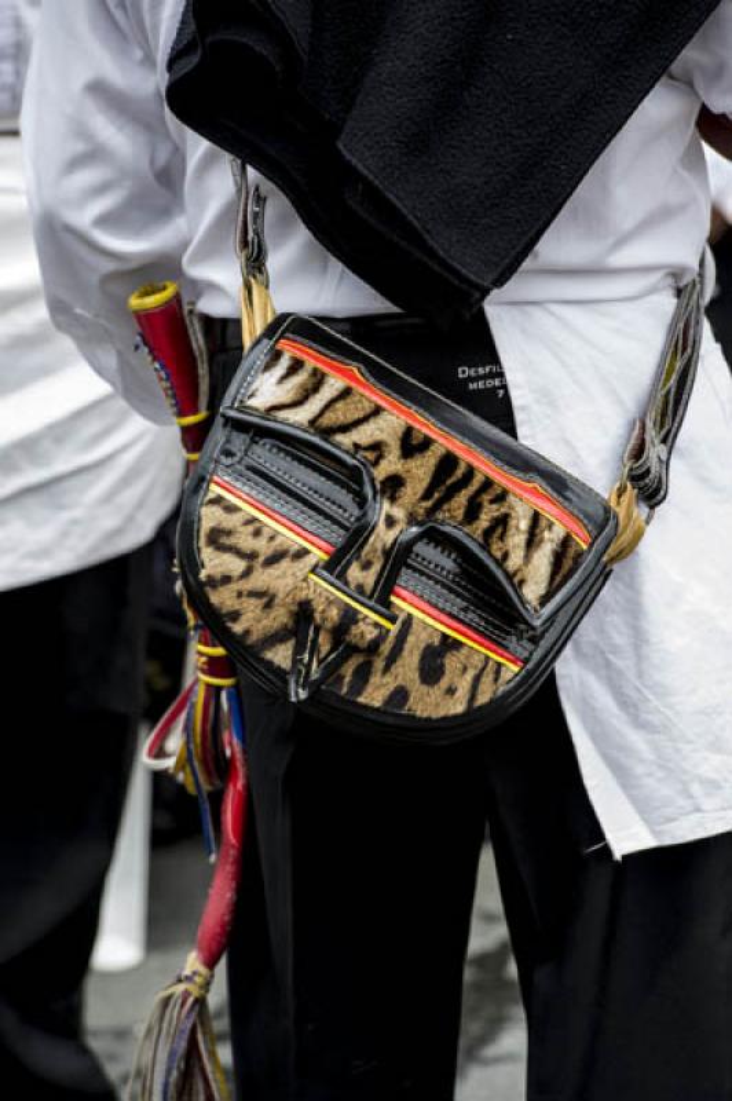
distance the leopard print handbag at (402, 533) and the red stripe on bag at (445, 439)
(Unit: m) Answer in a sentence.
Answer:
The distance of the leopard print handbag at (402, 533) from the red stripe on bag at (445, 439) is about 0.07 m.
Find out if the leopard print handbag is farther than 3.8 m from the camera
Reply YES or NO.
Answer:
NO
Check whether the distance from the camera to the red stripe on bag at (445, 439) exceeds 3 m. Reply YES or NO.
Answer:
NO
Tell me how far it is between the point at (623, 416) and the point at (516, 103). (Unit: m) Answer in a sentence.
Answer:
The point at (623, 416) and the point at (516, 103) sit about 0.25 m from each other.
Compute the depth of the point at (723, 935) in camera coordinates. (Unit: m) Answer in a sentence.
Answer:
From where the picture was taken, the point at (723, 935) is about 1.83 m away.
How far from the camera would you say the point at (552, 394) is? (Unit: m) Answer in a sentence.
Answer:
The point at (552, 394) appears at a camera distance of 1.77 m.
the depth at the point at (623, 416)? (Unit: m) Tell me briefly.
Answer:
The camera depth at the point at (623, 416) is 1.79 m.
